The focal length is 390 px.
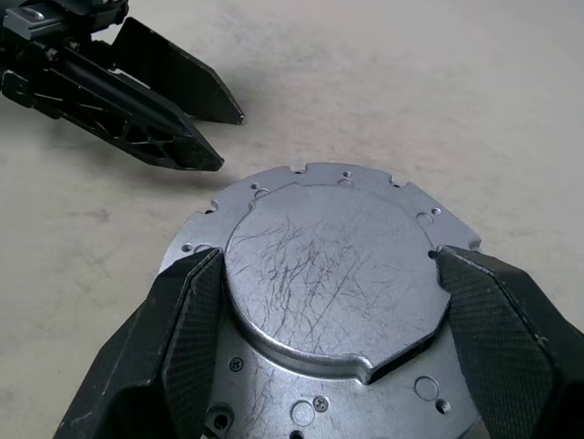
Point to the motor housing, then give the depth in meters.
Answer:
(299, 394), 0.081 meters

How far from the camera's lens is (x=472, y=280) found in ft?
0.274

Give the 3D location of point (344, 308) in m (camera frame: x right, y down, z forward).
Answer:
(0.012, 0.021, 0.091)

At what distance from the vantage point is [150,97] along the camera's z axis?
0.494 ft

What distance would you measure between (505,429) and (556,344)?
1.9 centimetres

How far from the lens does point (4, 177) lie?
17.4 cm

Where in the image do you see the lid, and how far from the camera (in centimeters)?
(333,277), 9.8 centimeters

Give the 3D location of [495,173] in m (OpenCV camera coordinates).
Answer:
(0.097, -0.022, 0.186)

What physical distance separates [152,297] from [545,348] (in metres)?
0.067

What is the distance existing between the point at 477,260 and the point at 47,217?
0.530 ft

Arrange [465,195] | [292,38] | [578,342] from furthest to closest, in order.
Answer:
[292,38] → [465,195] → [578,342]

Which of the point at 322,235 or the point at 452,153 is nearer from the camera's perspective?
the point at 322,235

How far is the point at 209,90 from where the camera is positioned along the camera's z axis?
0.653 ft

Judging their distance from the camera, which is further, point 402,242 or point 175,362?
point 402,242

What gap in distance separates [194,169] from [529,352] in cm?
13.9

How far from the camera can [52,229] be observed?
0.512ft

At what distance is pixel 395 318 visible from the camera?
9.0 cm

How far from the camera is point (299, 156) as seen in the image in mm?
194

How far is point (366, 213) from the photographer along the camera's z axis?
0.113 meters
